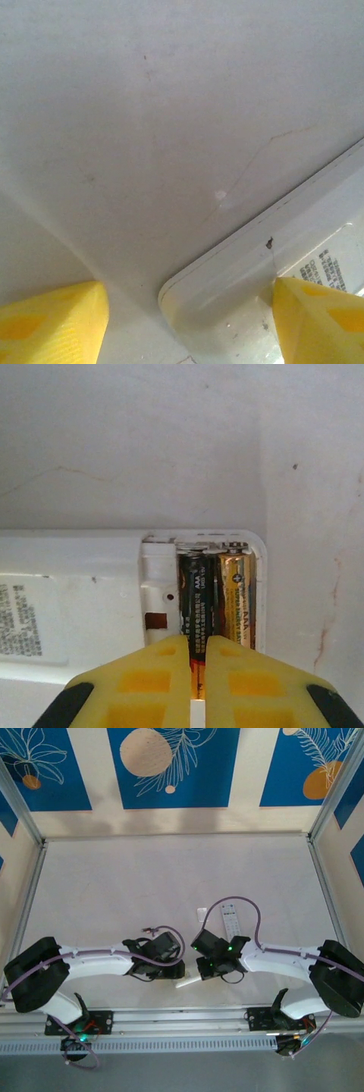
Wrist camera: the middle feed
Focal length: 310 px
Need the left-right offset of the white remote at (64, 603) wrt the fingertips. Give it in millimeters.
41 millimeters to the left

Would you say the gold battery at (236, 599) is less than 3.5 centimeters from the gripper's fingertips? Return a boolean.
True

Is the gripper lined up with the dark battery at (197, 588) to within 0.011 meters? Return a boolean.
False

